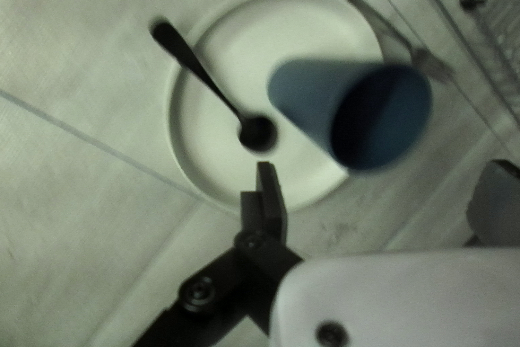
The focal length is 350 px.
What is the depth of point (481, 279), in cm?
7.7
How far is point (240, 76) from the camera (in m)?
0.359
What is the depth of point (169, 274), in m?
0.439
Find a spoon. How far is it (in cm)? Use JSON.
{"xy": [259, 130], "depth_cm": 37.4}
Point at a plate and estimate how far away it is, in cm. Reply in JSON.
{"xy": [272, 31], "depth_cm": 35.1}
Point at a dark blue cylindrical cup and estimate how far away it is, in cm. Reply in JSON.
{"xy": [357, 104], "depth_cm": 33.0}
